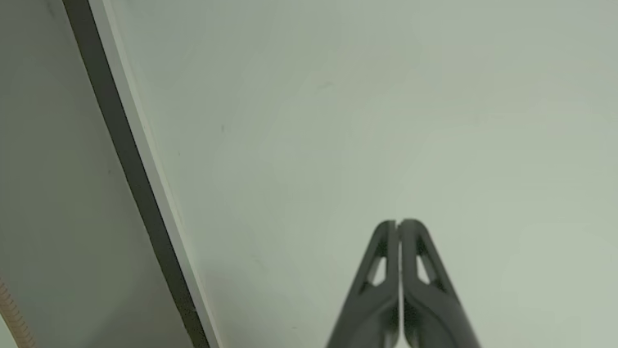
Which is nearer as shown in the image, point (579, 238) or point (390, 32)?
point (390, 32)

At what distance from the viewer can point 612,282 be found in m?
0.69

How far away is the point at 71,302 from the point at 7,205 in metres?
0.19

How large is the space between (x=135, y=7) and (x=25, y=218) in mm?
335

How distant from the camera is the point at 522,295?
74.9 cm

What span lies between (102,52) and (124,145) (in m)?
0.16

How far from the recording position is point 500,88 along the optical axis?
57.8 cm

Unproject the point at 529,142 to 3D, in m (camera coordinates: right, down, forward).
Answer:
(0.362, -0.054, 0.605)

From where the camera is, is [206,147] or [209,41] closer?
[209,41]

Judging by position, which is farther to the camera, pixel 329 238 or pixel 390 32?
pixel 329 238

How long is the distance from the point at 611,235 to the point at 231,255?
75.0 centimetres

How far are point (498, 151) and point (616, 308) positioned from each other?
1.549 feet

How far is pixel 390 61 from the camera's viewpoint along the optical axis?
1.972 feet

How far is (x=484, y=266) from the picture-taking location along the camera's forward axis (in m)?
0.74

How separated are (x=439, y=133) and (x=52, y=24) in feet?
1.95

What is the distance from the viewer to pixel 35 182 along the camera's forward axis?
24.65 inches

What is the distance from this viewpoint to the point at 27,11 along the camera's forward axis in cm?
61.4

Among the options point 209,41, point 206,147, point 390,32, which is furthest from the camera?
point 206,147

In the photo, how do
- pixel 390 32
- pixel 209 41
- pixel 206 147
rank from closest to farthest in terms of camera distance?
pixel 390 32 < pixel 209 41 < pixel 206 147

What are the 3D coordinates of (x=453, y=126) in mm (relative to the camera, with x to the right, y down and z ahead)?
(234, -79, 623)

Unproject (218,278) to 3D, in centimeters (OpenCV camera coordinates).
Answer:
(-18.9, 22.8, 89.6)

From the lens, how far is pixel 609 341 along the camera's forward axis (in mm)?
755

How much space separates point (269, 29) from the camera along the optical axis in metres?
0.62
